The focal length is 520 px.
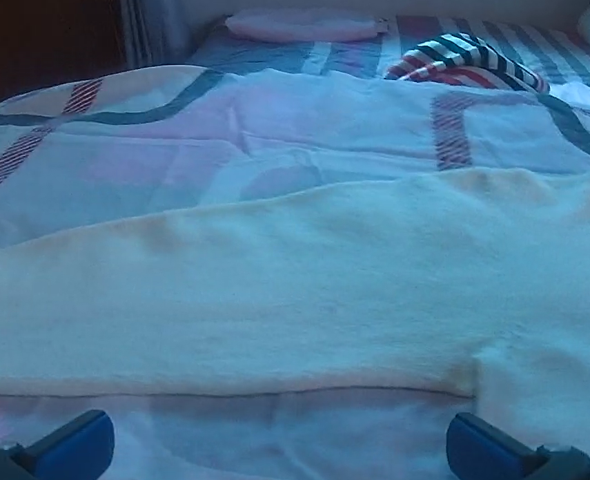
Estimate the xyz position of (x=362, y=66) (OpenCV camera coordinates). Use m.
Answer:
(0.177, -0.457, 1.294)

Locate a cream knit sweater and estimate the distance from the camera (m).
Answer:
(433, 281), 0.238 m

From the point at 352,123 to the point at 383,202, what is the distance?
11.9 cm

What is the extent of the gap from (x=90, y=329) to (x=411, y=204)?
0.607 ft

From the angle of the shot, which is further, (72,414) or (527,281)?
(527,281)

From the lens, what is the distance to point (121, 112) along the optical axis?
1.399 ft

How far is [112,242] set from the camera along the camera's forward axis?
0.918 feet

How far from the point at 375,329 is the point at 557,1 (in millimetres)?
1899

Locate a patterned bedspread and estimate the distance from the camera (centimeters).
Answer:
(225,137), 37.7 centimeters

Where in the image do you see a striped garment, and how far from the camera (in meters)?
[461, 60], 0.834 meters

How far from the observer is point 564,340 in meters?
0.202

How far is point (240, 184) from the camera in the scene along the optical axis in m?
0.323

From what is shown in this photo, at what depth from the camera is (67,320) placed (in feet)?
0.760

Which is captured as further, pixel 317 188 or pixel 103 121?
pixel 103 121

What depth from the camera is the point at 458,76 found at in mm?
827

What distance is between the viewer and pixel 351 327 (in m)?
0.220

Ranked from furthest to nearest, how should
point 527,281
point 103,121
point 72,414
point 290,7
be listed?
point 290,7
point 103,121
point 527,281
point 72,414

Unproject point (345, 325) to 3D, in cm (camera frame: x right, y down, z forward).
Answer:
(2.2, 3.7, 22.1)

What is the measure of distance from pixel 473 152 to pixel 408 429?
9.29 inches

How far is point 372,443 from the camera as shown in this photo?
0.574 ft
